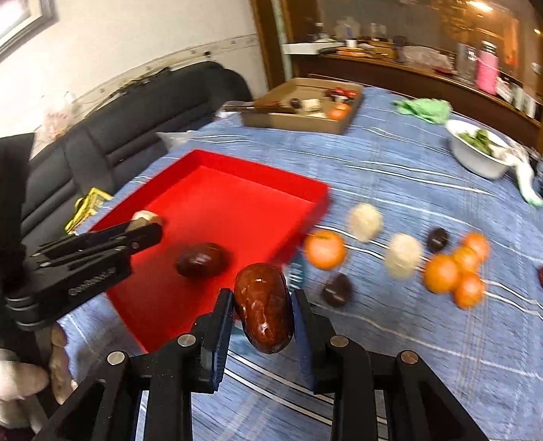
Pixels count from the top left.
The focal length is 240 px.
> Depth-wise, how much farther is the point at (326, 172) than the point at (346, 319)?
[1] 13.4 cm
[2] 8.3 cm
1
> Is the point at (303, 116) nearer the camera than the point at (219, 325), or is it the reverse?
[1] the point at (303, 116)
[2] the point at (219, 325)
2
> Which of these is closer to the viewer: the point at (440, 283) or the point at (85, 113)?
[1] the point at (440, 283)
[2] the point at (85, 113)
1
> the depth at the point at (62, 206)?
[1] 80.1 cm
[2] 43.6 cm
1
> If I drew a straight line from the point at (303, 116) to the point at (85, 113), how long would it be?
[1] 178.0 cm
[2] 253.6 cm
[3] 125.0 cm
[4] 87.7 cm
3
